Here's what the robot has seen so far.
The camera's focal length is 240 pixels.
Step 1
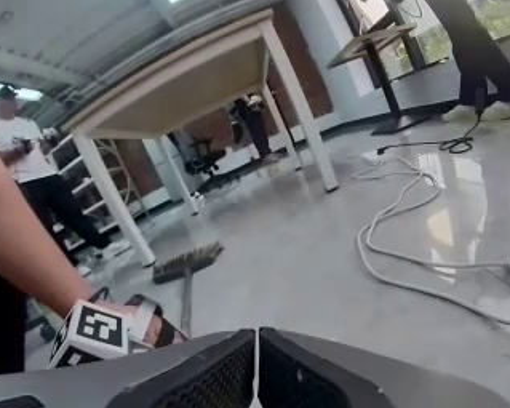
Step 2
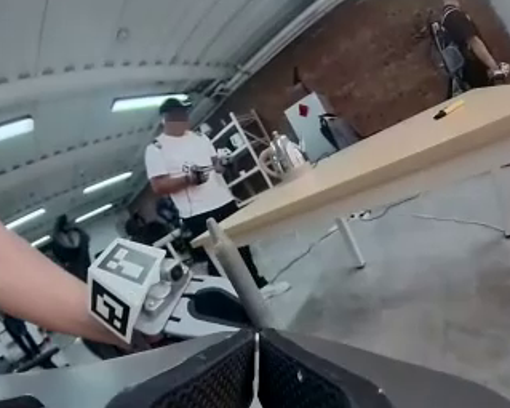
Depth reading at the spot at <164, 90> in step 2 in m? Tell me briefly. 3.23 m, roughly.
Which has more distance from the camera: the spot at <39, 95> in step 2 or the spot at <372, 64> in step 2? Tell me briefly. The spot at <372, 64> in step 2 is farther.
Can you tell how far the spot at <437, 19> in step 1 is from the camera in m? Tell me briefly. It's about 1.39 m away.
